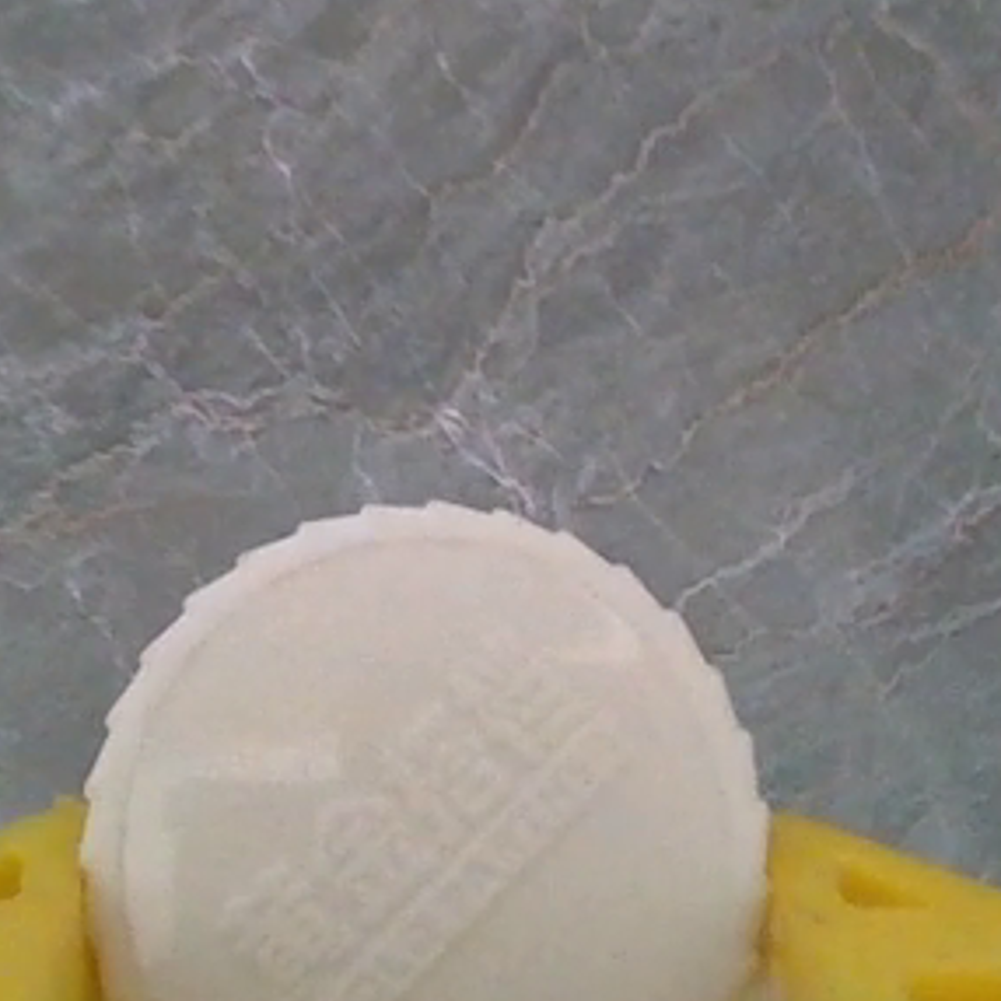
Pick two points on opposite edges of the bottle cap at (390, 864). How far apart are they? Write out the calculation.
Actual span ≈ 4.1 cm
Edges: (85, 864), (761, 864)
Apparent span = 761 - 85 = 676 px
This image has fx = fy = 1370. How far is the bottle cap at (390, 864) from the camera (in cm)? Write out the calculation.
Depth = focal length × actual span / apparent span = 1370 × 4.1 / 676 = 8.3 cm
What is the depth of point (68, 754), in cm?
17.3
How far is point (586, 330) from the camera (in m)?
0.189
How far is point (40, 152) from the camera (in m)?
0.190
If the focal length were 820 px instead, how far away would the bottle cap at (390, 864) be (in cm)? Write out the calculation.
Depth = focal length × actual span / apparent span = 820 × 4.1 / 676 = 5.0 cm
